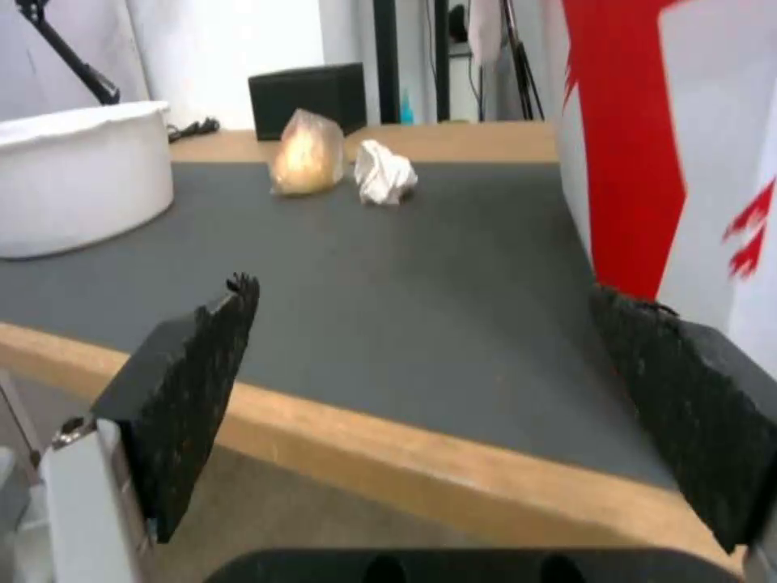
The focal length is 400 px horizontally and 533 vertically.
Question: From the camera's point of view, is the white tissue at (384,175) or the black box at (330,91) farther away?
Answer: The black box is further.

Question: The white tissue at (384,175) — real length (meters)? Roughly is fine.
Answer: Maybe 0.07 m.

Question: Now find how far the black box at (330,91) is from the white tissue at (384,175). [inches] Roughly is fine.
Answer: Best guess: 15 in.

